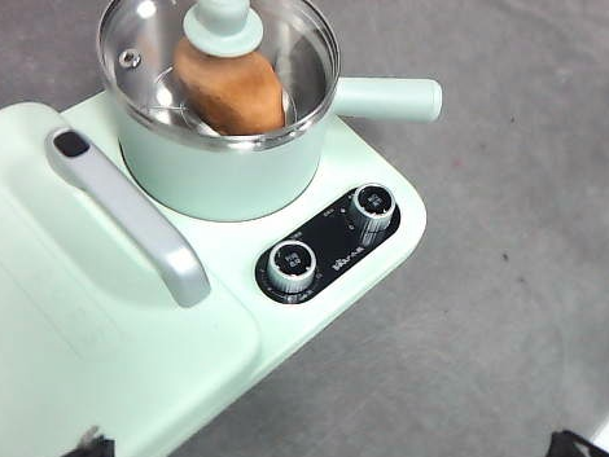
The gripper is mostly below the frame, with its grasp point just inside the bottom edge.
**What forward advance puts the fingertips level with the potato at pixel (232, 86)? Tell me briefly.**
30.8 cm in the pointing direction.

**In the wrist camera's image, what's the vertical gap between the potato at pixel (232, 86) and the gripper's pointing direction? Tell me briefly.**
The potato at pixel (232, 86) is 7.4 cm up.

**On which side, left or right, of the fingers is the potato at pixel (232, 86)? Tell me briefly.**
From what I can see, left.

